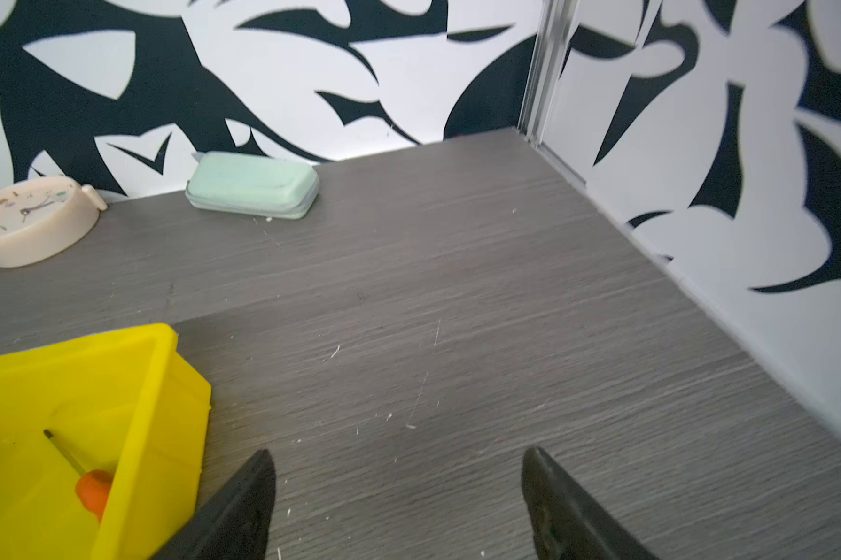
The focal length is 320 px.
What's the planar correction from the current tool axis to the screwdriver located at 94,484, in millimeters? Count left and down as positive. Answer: +204, +123
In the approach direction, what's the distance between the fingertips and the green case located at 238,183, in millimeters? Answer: 332
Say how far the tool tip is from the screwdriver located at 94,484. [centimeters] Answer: 24.8
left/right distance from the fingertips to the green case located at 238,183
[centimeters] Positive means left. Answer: +19.6
